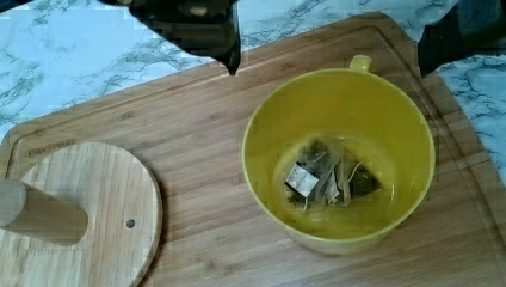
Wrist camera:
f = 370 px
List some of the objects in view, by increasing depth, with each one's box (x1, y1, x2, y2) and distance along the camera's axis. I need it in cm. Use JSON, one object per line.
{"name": "yellow plastic mug", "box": [242, 55, 434, 254], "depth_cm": 25.6}
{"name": "tea bag", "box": [285, 138, 381, 210], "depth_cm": 26.1}
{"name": "wooden paper towel holder", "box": [0, 142, 162, 287], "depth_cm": 28.7}
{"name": "wooden cutting board", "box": [0, 13, 506, 286], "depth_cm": 33.4}

